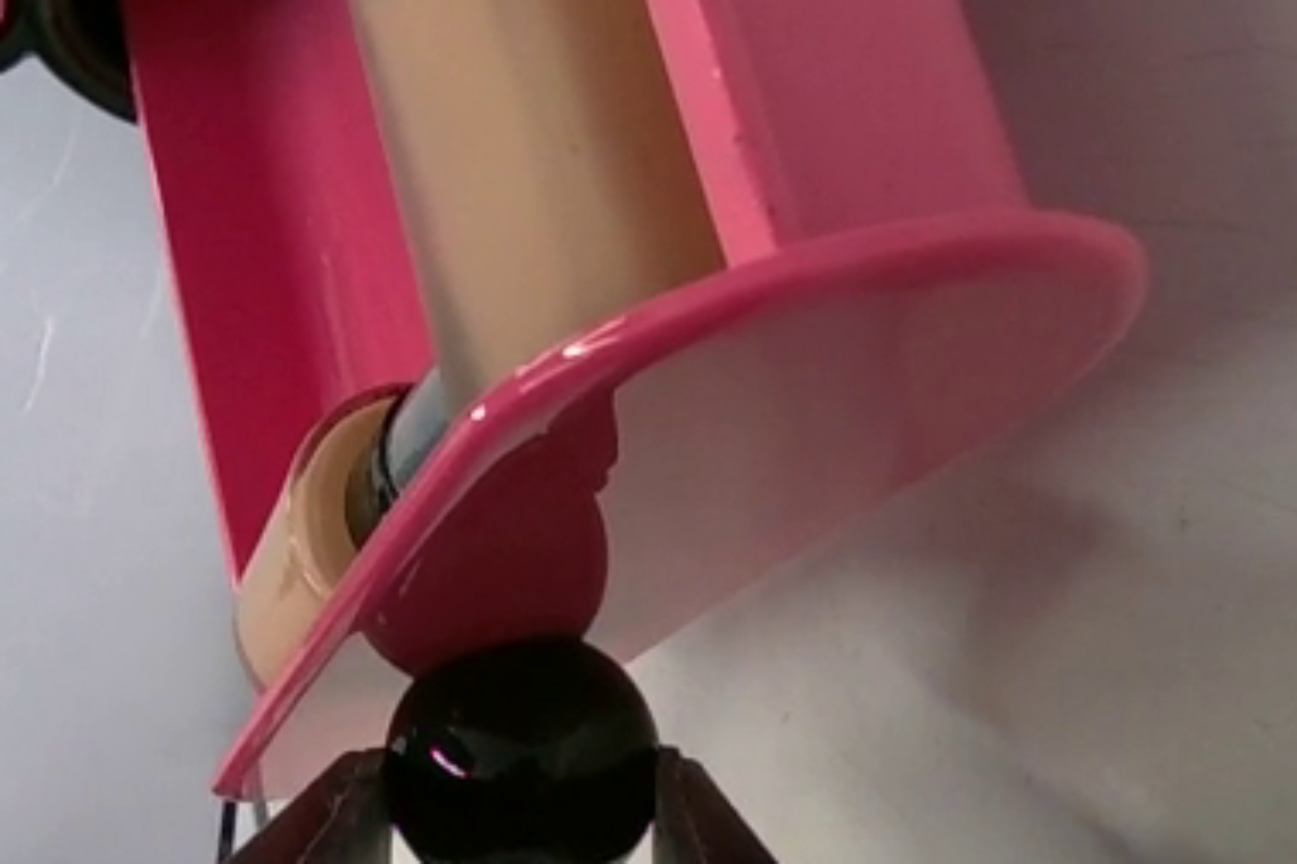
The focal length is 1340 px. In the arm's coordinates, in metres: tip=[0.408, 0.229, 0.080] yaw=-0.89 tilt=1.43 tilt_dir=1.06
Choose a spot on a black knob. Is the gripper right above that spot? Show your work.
Black knob: at (523, 742)
Going straight down, the gripper lands at: (973, 816)
Gap right in the image ≈ 0.014 m (measured parallel to the ground, though from here the point appears left of the landing spot)
Gap up in the image ≈ 0.001 m
Image right, in the arm's axes = (cos(yaw), sin(yaw)) = (cos(-0.89), sin(-0.89)) = (0.629, -0.777)
Image up, in the arm's axes = (-sin(yaw), cos(yaw)) = (0.777, 0.629)
Move = gap right × image right + gap up × image up = 0.014 × (0.629, -0.777) + 0.001 × (0.777, 0.629) = (0.010, -0.010) m
New position = tip + move = (0.408, 0.229) + (0.010, -0.010) = (0.418, 0.219) m
Length of the move = √(0.010² + (-0.010)²) = 0.014 m
Lined up (within 0.02 m)? 0.014 < 0.02, so yes
